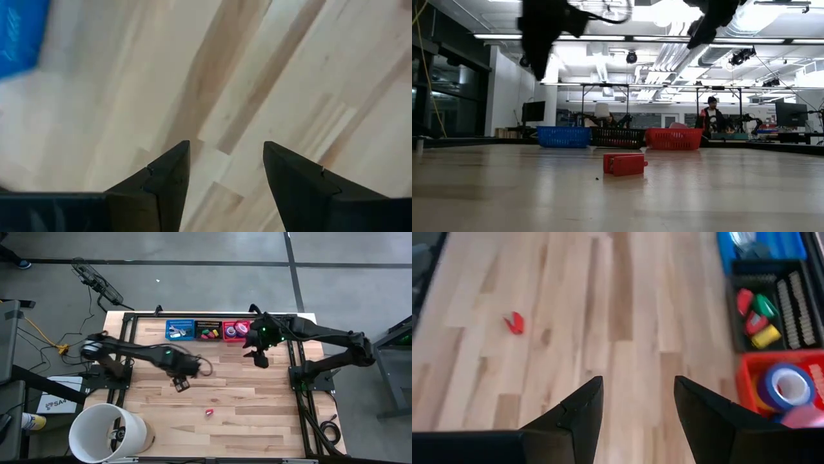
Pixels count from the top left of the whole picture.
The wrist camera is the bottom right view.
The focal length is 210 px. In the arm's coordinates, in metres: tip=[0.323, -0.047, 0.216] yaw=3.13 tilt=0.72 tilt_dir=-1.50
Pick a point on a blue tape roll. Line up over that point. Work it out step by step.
Blue tape roll: pixel (781, 387)
Where the gripper would land: (637, 411)
Offset right in the picture ~ 0.205 m
Offset up in the picture ~ 0.030 m
Picture right, in the arm's axes = (cos(yaw), sin(yaw)) = (cos(3.13), sin(3.13)) = (-1.000, 0.012)
Picture up, in the arm's axes = (-sin(yaw), cos(yaw)) = (-0.012, -1.000)
Move = offset right * picture right + offset up * picture up = 0.205 * (-1.000, 0.012) + 0.030 * (-0.012, -1.000) = (-0.205, -0.028) m
New position = tip + move = (0.323, -0.047) + (-0.205, -0.028) = (0.118, -0.075) m
Length of the move = sqrt((-0.205)**2 + (-0.028)**2) = 0.207 m
Lined up before moving (within 0.02 m)? 0.207 >= 0.02, so no
